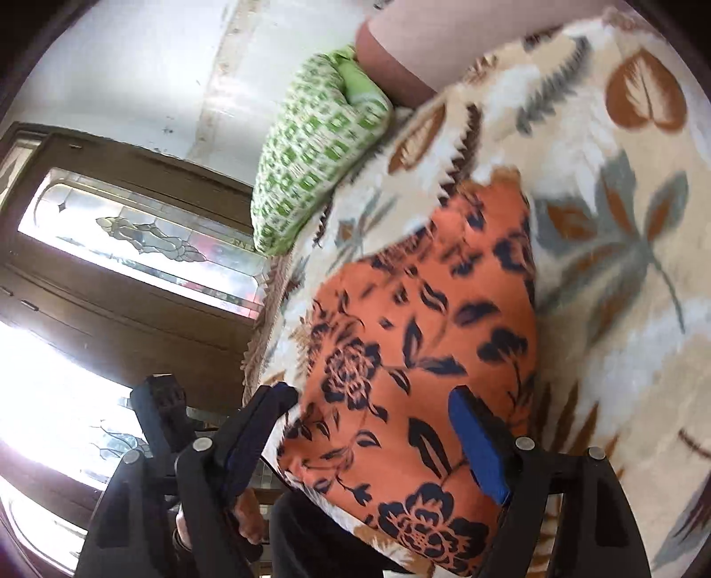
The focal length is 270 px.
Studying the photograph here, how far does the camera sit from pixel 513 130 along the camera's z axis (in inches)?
8.66

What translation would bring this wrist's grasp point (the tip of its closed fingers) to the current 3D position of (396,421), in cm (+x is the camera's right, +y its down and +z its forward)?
(2.5, 4.3, 5.9)

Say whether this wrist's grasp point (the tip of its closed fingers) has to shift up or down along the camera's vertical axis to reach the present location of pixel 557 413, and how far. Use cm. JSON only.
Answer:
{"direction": "down", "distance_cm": 2.7}

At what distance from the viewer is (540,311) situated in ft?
0.54

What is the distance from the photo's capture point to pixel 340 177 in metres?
0.54

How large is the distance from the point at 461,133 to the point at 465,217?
0.21 m

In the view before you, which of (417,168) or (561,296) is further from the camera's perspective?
(417,168)

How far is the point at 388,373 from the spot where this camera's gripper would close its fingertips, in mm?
86

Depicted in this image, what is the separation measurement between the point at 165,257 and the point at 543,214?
3.937ft

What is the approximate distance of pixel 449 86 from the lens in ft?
1.18

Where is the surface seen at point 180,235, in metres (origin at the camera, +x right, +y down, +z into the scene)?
(-0.759, -0.323, 0.938)

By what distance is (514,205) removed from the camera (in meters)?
0.17

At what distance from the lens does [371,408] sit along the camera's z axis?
21.4cm

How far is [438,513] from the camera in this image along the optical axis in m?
0.13

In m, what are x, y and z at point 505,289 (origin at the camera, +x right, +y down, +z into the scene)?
(0.089, -0.014, 0.151)

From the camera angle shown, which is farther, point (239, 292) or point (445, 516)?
point (239, 292)

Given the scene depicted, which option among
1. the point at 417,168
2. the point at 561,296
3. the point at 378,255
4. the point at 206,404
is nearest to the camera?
the point at 561,296

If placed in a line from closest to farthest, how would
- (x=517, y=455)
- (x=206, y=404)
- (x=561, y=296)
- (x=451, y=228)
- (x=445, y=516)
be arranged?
(x=517, y=455)
(x=445, y=516)
(x=561, y=296)
(x=451, y=228)
(x=206, y=404)

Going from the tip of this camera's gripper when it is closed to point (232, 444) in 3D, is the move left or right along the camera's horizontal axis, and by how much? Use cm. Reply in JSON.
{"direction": "left", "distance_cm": 4.1}

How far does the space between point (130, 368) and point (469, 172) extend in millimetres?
1174

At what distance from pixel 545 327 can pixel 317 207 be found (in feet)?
1.93

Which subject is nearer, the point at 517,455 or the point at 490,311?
the point at 517,455

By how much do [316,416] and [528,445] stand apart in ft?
0.77

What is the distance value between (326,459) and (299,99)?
26.26 inches

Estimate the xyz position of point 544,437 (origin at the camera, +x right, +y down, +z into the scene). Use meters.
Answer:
(0.117, 0.079, 0.131)

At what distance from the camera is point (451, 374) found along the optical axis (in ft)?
0.53

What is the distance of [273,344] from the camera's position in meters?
0.61
